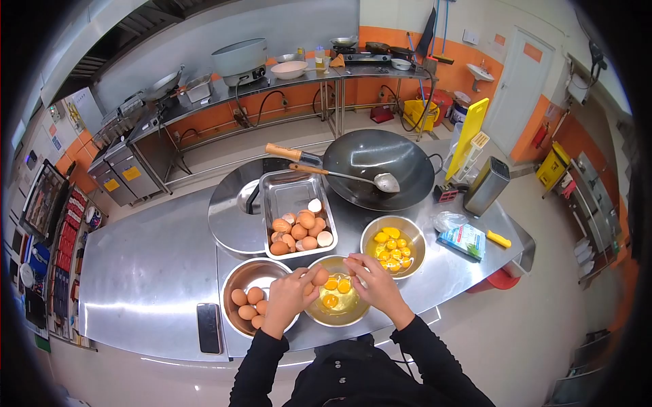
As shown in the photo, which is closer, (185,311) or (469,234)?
(185,311)

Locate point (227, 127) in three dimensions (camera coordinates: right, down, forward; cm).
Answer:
(-123.2, -104.5, 227.9)

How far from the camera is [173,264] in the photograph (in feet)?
2.041

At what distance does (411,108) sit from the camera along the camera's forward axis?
2.258m

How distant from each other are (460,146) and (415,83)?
7.427 ft

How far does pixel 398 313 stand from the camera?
354mm

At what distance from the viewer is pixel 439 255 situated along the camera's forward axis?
649 millimetres

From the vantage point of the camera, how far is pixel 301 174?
74.8cm

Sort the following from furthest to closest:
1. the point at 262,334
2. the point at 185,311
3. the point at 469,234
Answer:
the point at 469,234 → the point at 185,311 → the point at 262,334

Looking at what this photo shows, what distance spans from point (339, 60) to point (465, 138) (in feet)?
4.790

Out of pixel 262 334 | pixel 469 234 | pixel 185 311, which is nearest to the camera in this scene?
pixel 262 334

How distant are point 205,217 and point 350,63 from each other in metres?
1.793

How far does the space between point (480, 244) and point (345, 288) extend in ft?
1.686

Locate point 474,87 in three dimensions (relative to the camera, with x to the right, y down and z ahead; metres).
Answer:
(2.359, -1.963, 2.251)

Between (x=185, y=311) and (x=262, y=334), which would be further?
(x=185, y=311)

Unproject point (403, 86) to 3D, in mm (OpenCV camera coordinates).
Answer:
(1034, -1659, 2290)

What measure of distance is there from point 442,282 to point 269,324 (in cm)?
53.1

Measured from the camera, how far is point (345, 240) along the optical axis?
70.6 cm

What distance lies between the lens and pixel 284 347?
37.4 cm

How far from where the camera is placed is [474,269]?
575mm

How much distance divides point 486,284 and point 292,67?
6.782 feet

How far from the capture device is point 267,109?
2205mm
